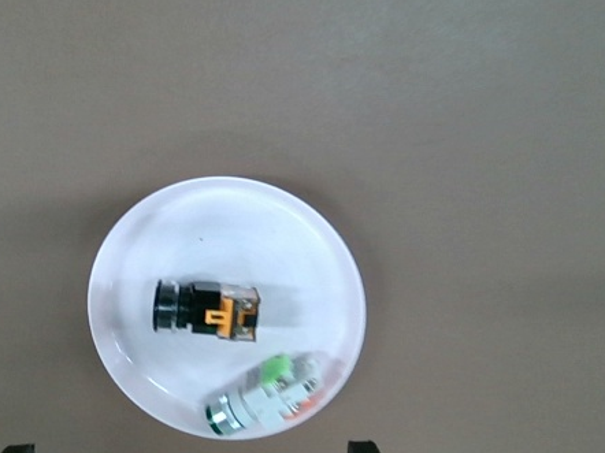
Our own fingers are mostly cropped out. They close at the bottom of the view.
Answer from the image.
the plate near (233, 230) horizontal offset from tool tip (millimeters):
right 17
